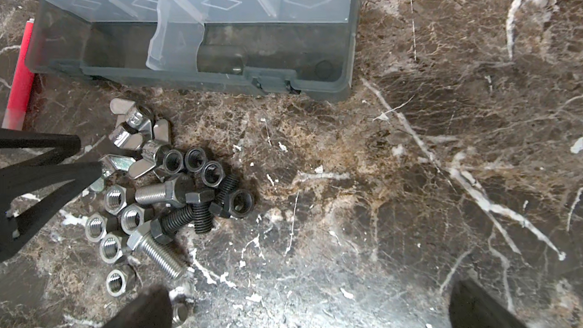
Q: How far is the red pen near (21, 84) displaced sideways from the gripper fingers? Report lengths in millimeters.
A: For the red pen near (21, 84): 315 mm left.
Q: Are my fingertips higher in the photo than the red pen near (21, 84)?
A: No.
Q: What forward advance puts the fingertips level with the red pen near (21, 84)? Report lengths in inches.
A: About 9.8 in along the axis.
